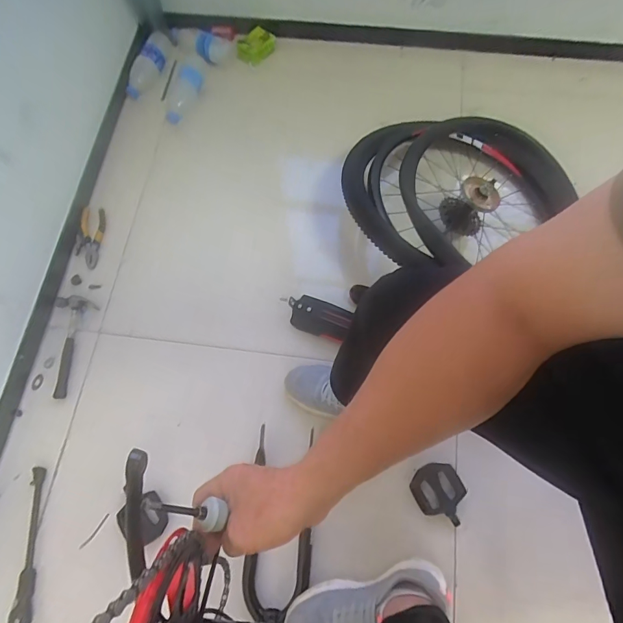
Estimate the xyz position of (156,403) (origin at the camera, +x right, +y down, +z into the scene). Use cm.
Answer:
(-32.3, 19.3, 85.9)

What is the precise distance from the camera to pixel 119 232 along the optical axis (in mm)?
1002

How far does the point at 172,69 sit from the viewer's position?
1066 millimetres

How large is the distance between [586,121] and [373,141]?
1.621 feet

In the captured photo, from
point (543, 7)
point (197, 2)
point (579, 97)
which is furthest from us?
point (197, 2)

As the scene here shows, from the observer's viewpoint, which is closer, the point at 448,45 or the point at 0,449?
the point at 0,449

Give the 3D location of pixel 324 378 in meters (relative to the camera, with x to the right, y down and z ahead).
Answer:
(0.025, 0.131, 0.803)

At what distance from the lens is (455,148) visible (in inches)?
38.83

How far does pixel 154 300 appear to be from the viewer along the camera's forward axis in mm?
921

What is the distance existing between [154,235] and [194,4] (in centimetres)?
85.2

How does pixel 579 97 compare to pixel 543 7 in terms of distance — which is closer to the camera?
pixel 543 7

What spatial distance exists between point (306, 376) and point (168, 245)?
471mm

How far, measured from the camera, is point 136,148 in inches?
40.51

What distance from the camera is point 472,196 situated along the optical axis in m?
0.837

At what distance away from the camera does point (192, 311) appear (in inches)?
35.64

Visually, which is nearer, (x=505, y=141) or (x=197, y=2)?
(x=505, y=141)

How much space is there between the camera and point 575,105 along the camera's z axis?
897 mm

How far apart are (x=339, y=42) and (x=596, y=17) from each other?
0.506 metres

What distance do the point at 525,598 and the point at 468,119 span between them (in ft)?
3.161

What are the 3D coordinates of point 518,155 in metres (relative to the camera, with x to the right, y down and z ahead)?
(0.445, -0.335, 0.885)

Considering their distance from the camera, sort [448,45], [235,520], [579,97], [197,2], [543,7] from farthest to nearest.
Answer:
[197,2], [448,45], [579,97], [543,7], [235,520]

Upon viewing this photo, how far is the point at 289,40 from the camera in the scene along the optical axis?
3.196 feet

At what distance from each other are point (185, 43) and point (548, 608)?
4.856ft
